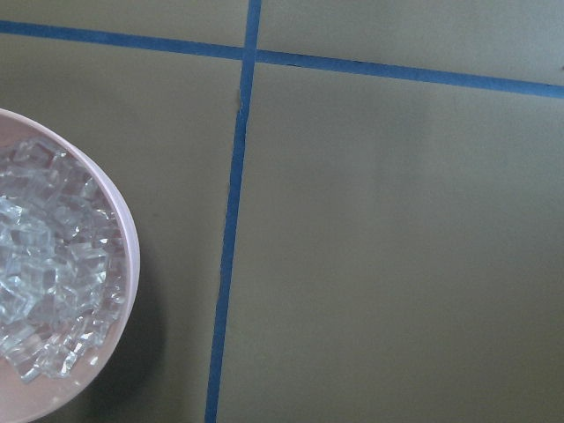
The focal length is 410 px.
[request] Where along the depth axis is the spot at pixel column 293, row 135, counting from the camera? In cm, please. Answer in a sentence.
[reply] Measured from the camera, the spot at pixel column 293, row 135 is 33.7 cm away.
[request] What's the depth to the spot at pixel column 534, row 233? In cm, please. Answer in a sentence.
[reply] Measured from the camera, the spot at pixel column 534, row 233 is 34.6 cm away.
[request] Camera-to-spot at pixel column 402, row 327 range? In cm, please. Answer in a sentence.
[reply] From where the picture was taken, the spot at pixel column 402, row 327 is about 35.0 cm away.
